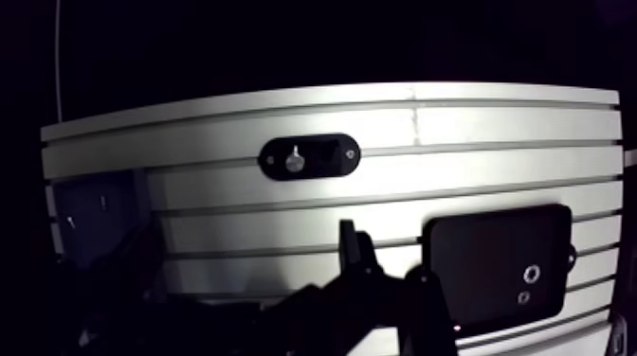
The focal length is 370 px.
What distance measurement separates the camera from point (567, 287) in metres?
0.401

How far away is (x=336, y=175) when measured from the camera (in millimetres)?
373

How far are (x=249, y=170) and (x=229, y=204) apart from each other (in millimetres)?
43

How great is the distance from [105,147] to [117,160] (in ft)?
0.077

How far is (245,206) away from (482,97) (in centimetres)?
29.5

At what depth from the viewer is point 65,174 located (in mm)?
383

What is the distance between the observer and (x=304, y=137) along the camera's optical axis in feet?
1.237

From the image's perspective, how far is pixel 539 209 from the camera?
1.250 feet

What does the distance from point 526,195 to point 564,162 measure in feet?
0.243

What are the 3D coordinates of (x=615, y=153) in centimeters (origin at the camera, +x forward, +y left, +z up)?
(37.8, -42.2, 4.8)

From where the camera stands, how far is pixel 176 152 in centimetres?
38.2

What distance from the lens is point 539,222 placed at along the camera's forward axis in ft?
1.263

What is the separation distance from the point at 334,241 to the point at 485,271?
18.6 centimetres

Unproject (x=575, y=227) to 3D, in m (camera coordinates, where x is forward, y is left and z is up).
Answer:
(0.389, -0.347, -0.053)

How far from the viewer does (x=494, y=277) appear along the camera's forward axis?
39.0cm

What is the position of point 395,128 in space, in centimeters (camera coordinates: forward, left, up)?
(37.8, -8.6, 6.4)

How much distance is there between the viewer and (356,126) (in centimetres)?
37.8

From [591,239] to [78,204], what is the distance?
0.673m
